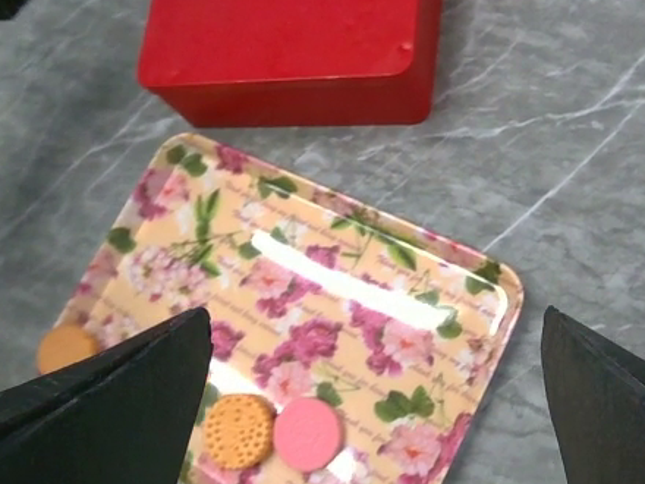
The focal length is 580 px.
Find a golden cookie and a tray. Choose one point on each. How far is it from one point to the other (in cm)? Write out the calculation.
Golden cookie: at (239, 418), depth ~ 36.4 cm
Tray: at (337, 301), depth ~ 38.2 cm
Difference across the image ~ 9.5 cm
Depth difference = 38.2 - 36.4 = 1.8 cm
Total distance = sqrt(difference across the image**2 + depth difference**2) = sqrt(9.5**2 + 1.8**2) = 9.7 cm
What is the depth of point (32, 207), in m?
0.472
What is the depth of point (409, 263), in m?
0.380
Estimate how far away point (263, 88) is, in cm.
38.3
